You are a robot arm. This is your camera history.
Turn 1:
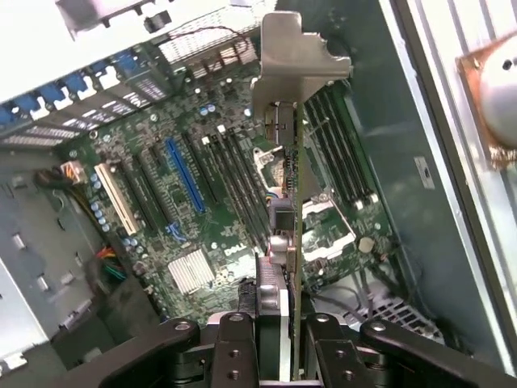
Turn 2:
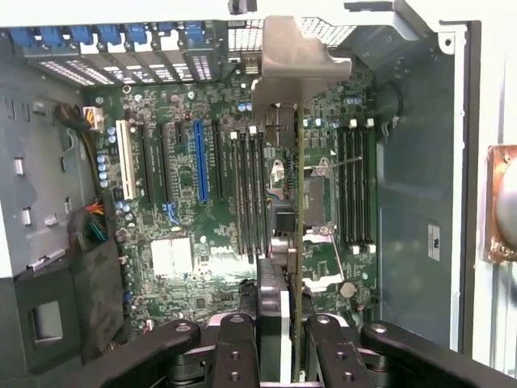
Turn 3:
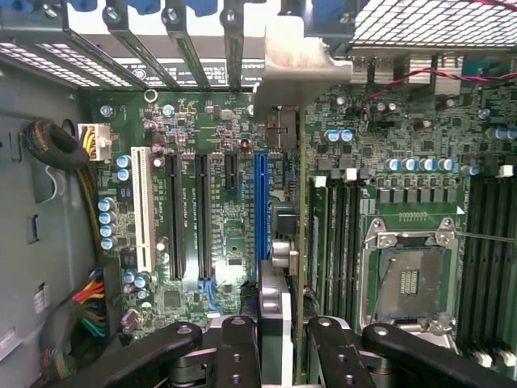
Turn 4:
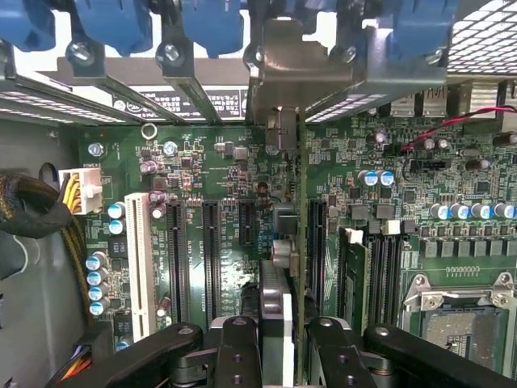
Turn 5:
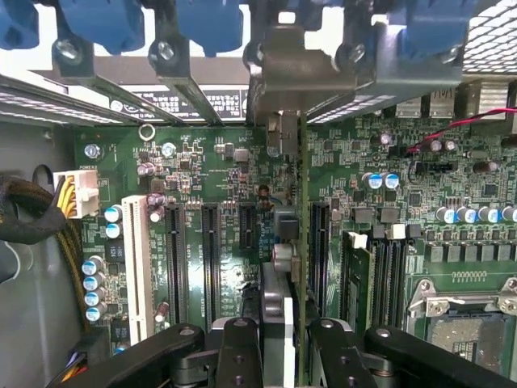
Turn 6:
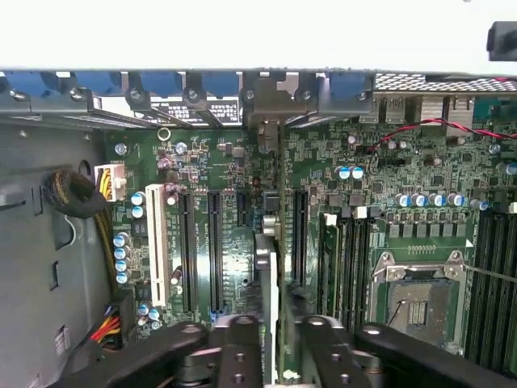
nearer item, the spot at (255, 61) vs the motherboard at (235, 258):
spot at (255, 61)
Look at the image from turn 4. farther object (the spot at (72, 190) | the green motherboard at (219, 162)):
green motherboard at (219, 162)
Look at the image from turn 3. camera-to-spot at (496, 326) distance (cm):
25.4
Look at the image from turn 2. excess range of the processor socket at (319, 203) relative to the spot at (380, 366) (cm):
28.5
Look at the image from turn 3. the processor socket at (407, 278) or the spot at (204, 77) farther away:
processor socket at (407, 278)
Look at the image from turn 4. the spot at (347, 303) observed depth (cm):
18.5
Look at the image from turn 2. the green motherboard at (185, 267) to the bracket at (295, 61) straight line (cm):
32.1
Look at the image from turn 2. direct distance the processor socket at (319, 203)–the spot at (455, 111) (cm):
18.0
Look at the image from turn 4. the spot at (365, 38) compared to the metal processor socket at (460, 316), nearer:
spot at (365, 38)
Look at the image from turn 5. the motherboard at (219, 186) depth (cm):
17.9
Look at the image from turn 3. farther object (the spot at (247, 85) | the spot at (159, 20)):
spot at (247, 85)
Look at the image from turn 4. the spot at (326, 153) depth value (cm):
18.6
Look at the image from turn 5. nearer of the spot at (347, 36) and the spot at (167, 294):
spot at (347, 36)
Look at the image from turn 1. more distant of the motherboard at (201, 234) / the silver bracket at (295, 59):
motherboard
